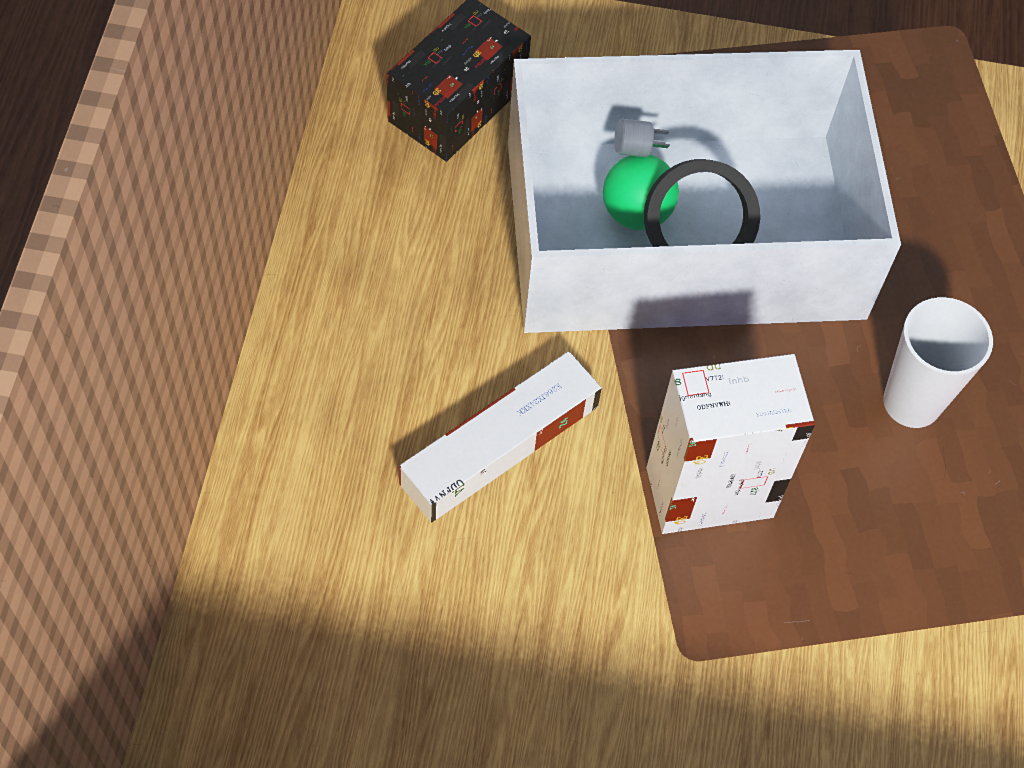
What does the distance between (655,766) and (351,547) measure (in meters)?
0.29

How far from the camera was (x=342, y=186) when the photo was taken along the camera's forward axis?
4.995 ft

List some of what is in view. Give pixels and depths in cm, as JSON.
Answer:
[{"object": "cup", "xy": [941, 346], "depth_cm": 140.7}]

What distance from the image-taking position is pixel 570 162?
1.54 metres

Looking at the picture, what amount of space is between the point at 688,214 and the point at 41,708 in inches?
29.44

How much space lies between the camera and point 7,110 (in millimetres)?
2437

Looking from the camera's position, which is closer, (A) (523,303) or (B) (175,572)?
(B) (175,572)

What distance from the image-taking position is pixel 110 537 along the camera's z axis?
44.10 inches

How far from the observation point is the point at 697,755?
1291mm

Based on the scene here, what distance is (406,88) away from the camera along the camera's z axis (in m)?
1.49

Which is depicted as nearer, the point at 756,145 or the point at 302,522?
the point at 302,522

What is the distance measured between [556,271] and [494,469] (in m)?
0.17

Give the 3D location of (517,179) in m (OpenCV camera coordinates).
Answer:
(0.005, -0.176, 1.463)

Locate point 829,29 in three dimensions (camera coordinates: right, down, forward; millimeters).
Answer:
(482, -538, 2578)

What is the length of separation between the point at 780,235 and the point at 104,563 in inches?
27.24

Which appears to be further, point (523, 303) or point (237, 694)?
point (523, 303)

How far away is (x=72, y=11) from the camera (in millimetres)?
2527

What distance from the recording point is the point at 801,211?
5.014 ft
